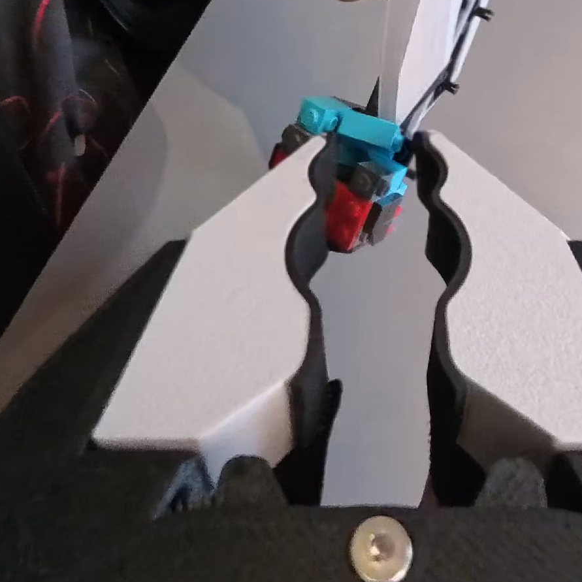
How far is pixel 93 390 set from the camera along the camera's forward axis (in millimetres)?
78

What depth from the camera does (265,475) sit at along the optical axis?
66mm

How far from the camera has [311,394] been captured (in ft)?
0.26

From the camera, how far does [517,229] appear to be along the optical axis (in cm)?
9.3

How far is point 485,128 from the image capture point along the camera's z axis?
228 millimetres

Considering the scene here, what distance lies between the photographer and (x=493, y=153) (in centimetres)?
22.3

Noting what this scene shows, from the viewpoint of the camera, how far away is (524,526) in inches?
2.16

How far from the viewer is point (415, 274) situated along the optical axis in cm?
20.4

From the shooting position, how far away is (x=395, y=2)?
0.12m
